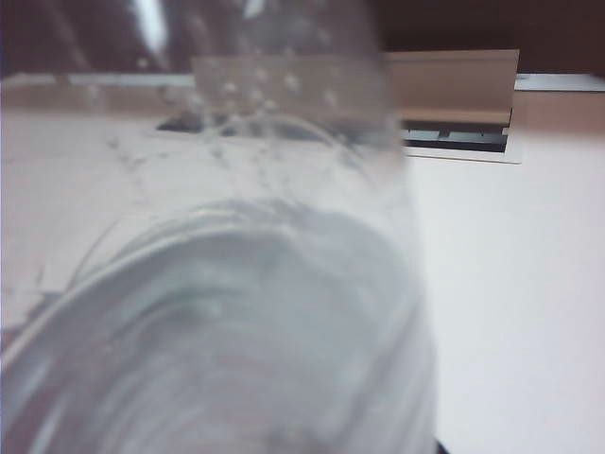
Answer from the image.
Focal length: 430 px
When point column 545, row 81 and point column 492, row 282 are compared by camera distance, the farther is point column 545, row 81.
Given point column 506, row 127 and point column 503, row 419, the farther one from the lens is point column 506, row 127.
In this photo, of point column 527, row 173 and point column 587, row 333, the one closer to the camera is point column 587, row 333.
From the viewpoint of this photo, point column 428, row 423 is 19 centimetres away.
Between point column 545, row 81 and point column 527, row 173, the distance is 17 centimetres.
As the crow flies, point column 587, row 333 to point column 506, row 127 is 23 centimetres.
